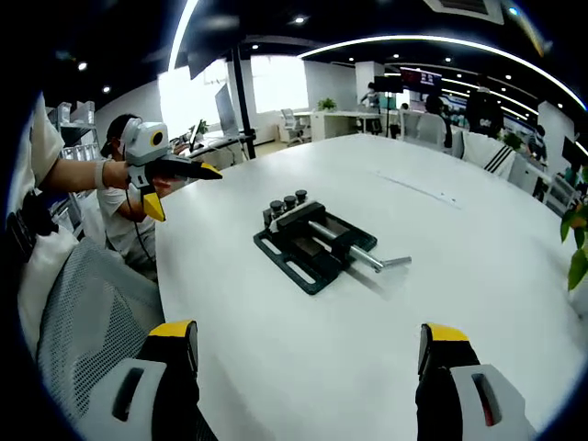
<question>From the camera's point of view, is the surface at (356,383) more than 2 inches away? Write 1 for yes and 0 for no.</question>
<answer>1</answer>
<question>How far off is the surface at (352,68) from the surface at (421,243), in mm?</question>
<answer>around 7131 millimetres</answer>
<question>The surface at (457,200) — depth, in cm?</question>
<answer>around 37.5 centimetres</answer>
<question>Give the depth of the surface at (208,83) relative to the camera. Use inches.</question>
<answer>around 116.0 inches</answer>
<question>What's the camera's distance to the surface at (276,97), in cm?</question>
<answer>around 411.0 centimetres</answer>
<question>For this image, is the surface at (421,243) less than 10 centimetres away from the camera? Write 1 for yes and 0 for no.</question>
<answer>0</answer>
